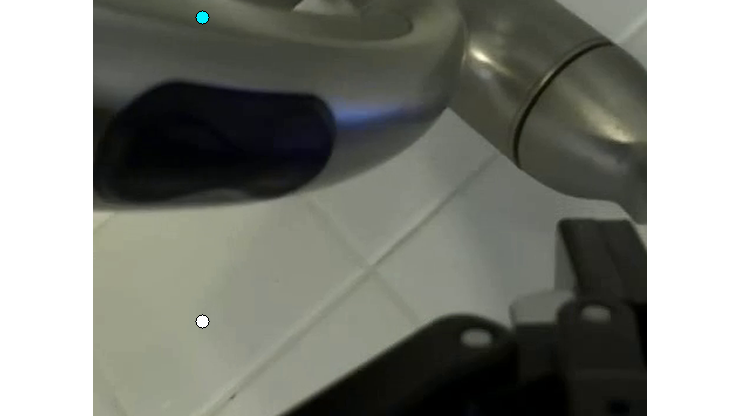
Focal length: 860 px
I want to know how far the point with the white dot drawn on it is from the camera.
That's 366 millimeters.
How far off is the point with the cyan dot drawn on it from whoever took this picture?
About 124 millimeters from the camera.
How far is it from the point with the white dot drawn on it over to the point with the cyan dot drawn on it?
Looks like 257 millimeters.
